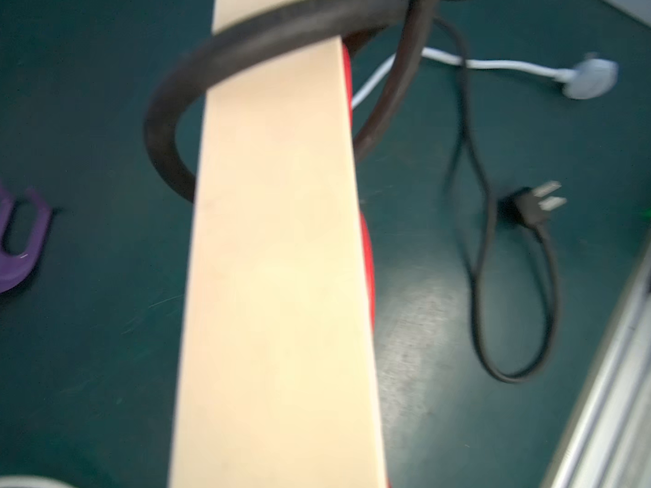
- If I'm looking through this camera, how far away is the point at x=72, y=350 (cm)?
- 22.5 cm
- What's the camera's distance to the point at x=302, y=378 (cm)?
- 4.8 cm
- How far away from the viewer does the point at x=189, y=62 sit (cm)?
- 6.3 cm
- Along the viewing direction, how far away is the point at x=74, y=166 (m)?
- 0.246 m
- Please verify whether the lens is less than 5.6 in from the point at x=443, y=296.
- no
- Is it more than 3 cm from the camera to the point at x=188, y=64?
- yes
